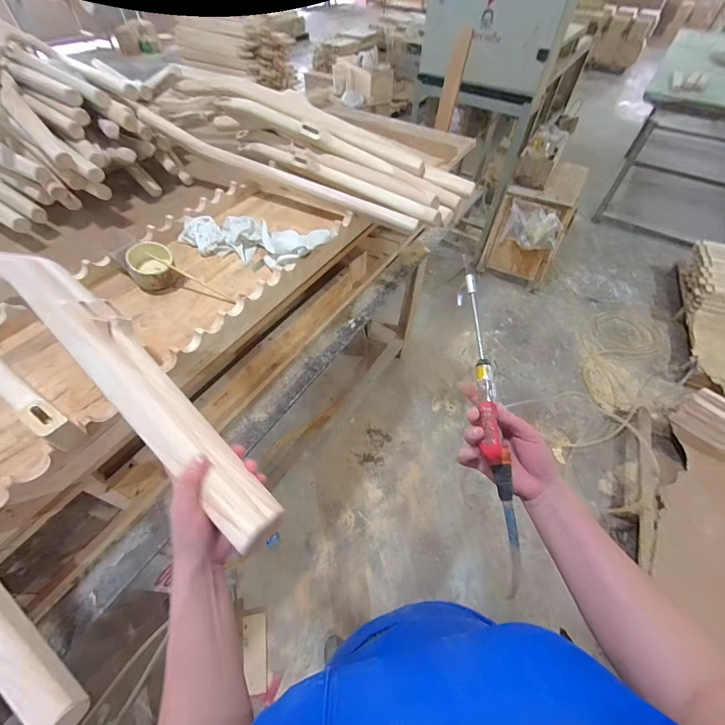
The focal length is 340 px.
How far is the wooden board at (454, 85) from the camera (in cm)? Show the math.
Edges: (466, 26), (440, 131)
Real size ≈ 37.5 cm
Apparent size = √((466 − 440)² + (131 − 26)²) = 108 px
Depth = focal length × real size ÷ apparent size = 340 × 37.5 ÷ 108 = 118.1 cm
